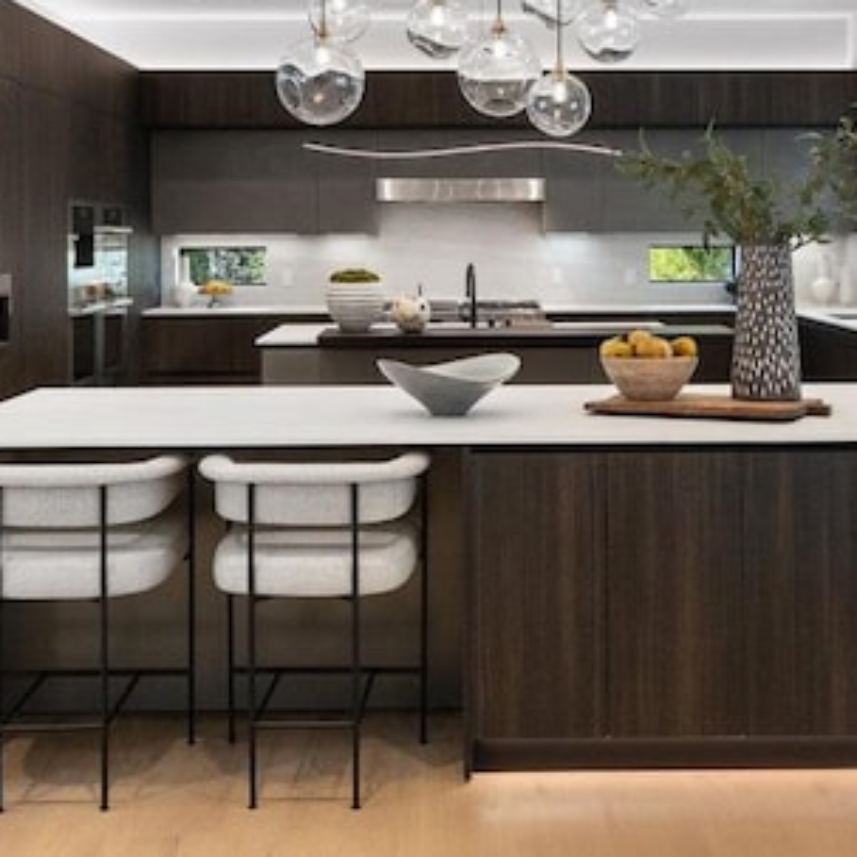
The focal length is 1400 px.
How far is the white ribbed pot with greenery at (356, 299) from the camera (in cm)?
627.7
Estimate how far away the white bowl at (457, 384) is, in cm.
379.4
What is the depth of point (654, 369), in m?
3.961
